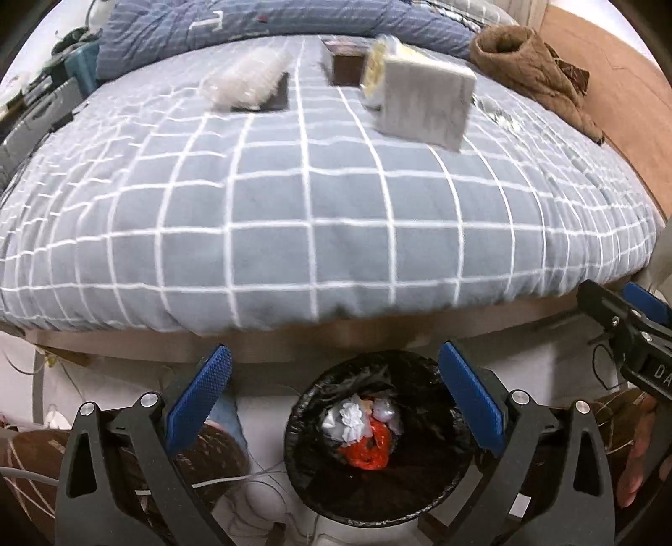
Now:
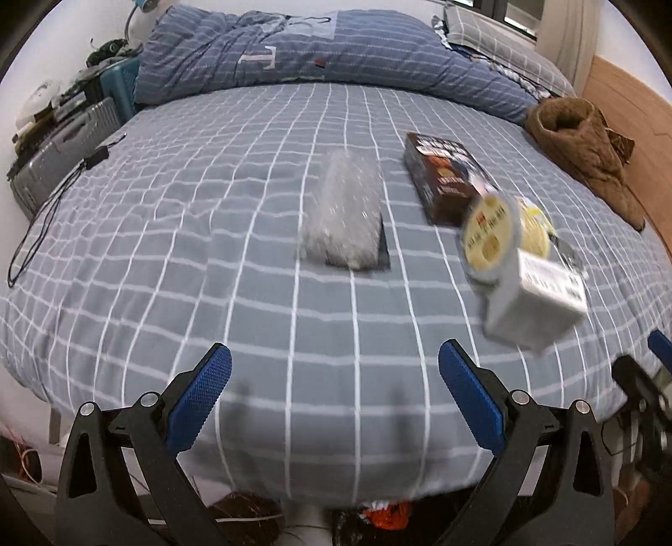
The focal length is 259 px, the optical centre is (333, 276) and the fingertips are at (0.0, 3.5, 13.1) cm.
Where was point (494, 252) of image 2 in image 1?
[379, 74]
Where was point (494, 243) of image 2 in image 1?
[379, 68]
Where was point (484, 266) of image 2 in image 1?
[374, 89]
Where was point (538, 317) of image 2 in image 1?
[422, 91]
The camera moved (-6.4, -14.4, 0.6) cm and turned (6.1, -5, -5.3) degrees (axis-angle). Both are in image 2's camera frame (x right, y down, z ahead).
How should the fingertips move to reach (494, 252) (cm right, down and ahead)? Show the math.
Same point in image 1: (379, 74)
Lens distortion: too large to triangulate
Depth ≈ 19.6 cm
Right of the camera ≈ 14.2 cm
Down from the camera ≈ -2.1 cm
Offset = (right, down, depth) - fingertips = (14.2, -2.1, 19.6) - (0.0, 3.5, 13.1) = (14.2, -5.6, 6.5) cm
Would closing now pinch that exact spot? no
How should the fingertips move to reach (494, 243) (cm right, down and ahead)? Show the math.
Same point in image 1: (379, 68)
Lens distortion: too large to triangulate
Depth ≈ 19.7 cm
Right of the camera ≈ 14.4 cm
Down from the camera ≈ -2.9 cm
Offset = (right, down, depth) - fingertips = (14.4, -2.9, 19.7) - (0.0, 3.5, 13.1) = (14.4, -6.4, 6.6) cm
Would closing now pinch that exact spot? no
